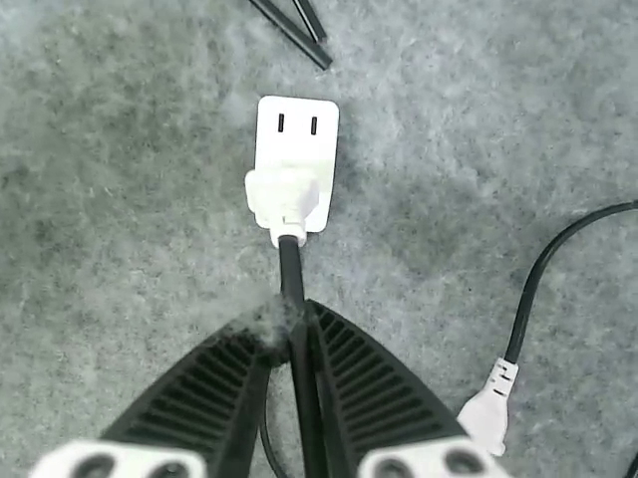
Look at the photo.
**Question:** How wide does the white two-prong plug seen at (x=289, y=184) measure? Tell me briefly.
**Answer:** The width across the white two-prong plug seen at (x=289, y=184) works out to 30mm.

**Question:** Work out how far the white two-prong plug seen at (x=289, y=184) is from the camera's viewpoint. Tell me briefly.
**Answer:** Looking through the camera, the white two-prong plug seen at (x=289, y=184) is about 161mm away.

